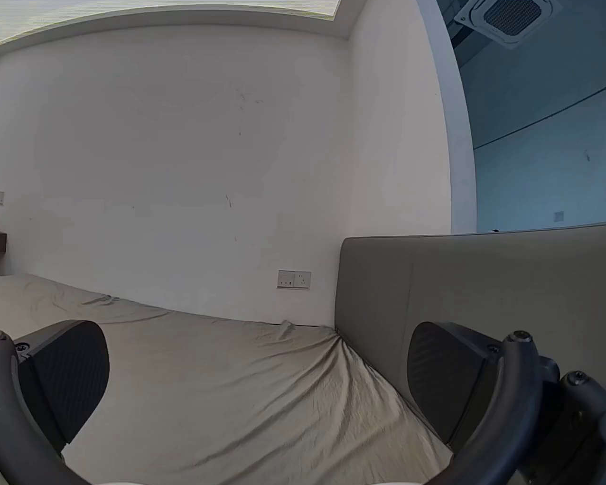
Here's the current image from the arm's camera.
**Question:** Camera distance of the spot at pixel 99,285?
**Answer:** About 1.28 m

**Question:** The spot at pixel 390,28 and the spot at pixel 188,110: which of them is farther from the lens?
**Answer:** The spot at pixel 188,110

**Question:** Check: the spot at pixel 202,110 nearer than 0.77 m to camera?
**Answer:** No

**Question:** the depth at the spot at pixel 262,85?
**Answer:** About 1.44 m

**Question:** how far away is the spot at pixel 202,110 from the spot at pixel 390,28
**Answer:** About 1.14 m

